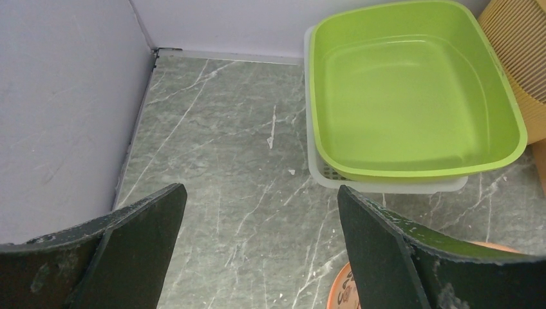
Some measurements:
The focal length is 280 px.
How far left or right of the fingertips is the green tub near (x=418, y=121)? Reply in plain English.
The off-center distance of the green tub near (x=418, y=121) from the gripper centerline is 26.0 cm right.

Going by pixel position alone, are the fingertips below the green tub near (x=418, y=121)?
Yes.

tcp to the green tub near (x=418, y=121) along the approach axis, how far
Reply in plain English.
Counting only the direction the gripper points, the green tub near (x=418, y=121) is ahead of the jaw tips by 27.6 cm.

